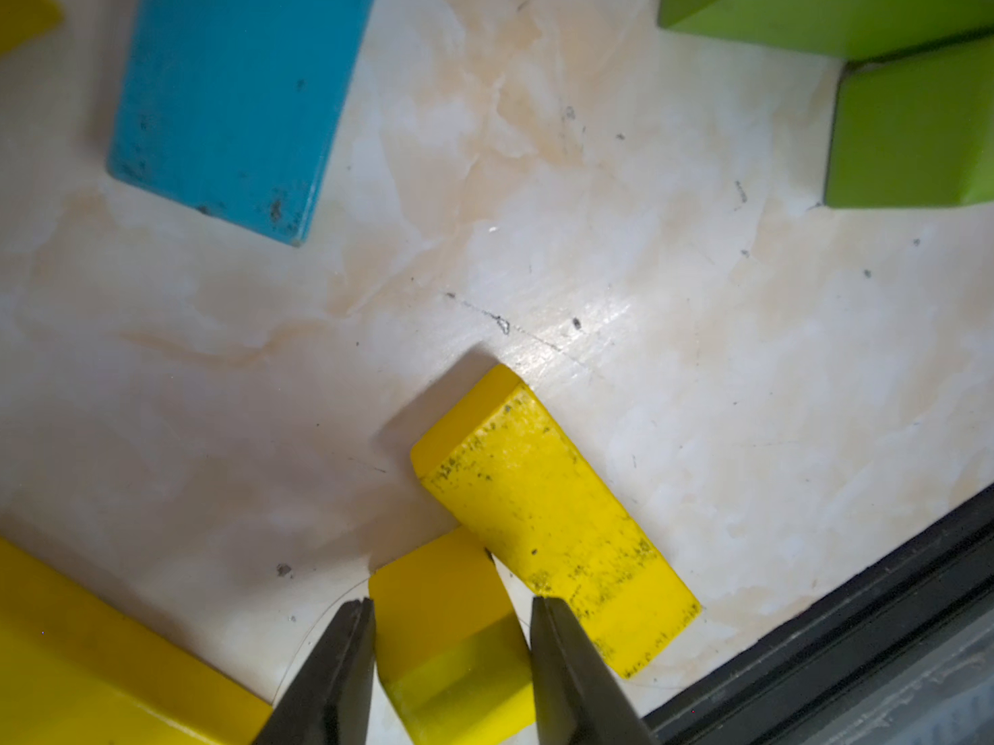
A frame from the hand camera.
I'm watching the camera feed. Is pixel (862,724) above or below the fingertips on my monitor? below
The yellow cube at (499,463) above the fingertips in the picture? yes
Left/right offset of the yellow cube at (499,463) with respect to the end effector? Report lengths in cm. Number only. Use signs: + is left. -1.1
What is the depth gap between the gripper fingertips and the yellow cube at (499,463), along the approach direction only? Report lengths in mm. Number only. 17
